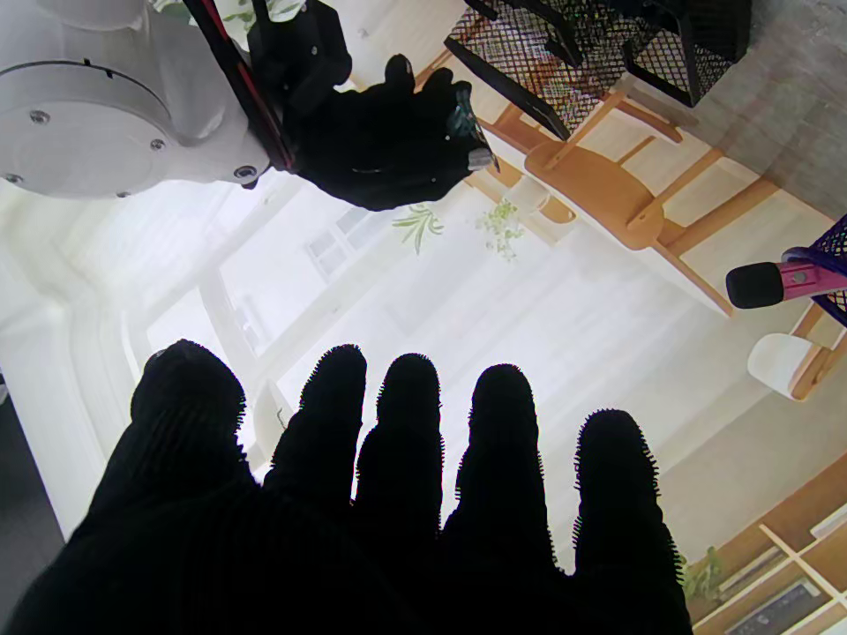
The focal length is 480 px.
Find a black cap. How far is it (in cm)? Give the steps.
Position in the image: (753, 279)
Opposite edges: (751, 265), (759, 307)
Size in the image = sqrt((759 - 751)^2 + (307 - 265)^2) = 43 px
True size: about 1.6 cm
Distance = focal length * true size / size in the image = 480 * 1.6 / 43 = 17.9 cm
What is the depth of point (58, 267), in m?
0.974
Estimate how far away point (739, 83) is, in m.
0.324
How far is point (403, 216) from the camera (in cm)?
62.0
